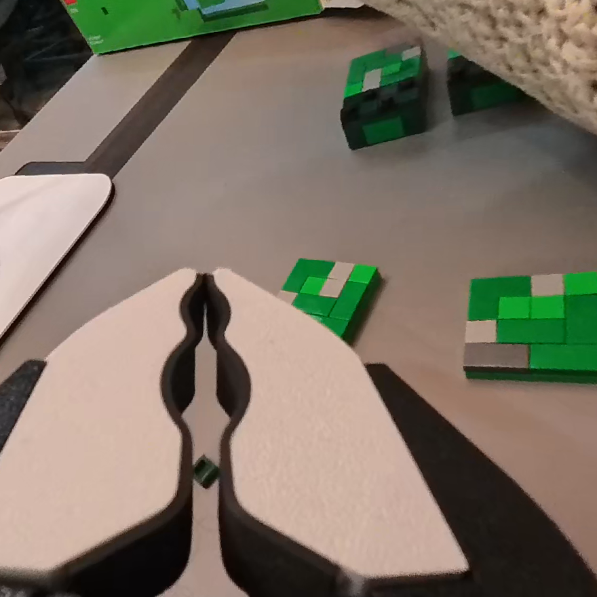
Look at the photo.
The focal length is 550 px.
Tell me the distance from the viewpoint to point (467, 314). Estimated at 18.1 centimetres.
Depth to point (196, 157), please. It's 30.8 centimetres away.
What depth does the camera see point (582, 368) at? Approximately 15.2 centimetres.
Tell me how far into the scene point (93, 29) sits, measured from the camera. It's about 47.0 centimetres away.
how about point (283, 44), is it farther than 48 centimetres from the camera no
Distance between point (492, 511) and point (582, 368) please ~8.9 centimetres
